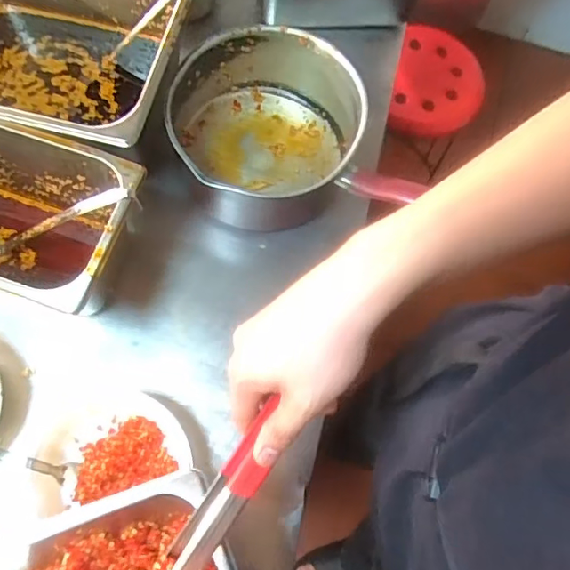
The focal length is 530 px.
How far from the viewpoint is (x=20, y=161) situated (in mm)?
599

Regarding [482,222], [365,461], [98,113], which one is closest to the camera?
[482,222]

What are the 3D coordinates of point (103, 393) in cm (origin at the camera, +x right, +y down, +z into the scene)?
(-21.3, 12.7, 60.4)

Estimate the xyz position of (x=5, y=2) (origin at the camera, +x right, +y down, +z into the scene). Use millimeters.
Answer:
(-380, -382, 720)

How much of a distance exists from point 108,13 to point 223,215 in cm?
31.8

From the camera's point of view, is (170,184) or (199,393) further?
(170,184)

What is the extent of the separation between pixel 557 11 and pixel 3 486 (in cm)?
226.6

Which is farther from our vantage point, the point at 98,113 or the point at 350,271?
the point at 98,113

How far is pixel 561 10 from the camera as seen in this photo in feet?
6.628

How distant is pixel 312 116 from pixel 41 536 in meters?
0.610

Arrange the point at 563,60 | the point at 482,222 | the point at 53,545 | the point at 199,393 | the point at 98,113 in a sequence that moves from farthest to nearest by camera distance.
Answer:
the point at 563,60 > the point at 98,113 > the point at 199,393 > the point at 53,545 > the point at 482,222

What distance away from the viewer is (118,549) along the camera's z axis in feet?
1.493

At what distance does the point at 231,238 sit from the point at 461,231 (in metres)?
0.402

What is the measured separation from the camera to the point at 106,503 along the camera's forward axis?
41.1 cm

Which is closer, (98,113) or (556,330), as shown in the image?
(556,330)

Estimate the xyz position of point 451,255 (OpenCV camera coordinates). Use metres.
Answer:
(0.095, -0.016, 0.319)

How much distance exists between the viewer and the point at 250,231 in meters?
0.685

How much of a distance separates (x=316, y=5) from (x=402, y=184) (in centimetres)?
34.8

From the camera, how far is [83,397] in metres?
0.599

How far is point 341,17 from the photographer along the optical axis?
32.21 inches

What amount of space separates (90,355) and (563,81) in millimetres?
1951

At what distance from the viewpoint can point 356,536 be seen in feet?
4.117

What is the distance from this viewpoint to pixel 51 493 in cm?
55.8
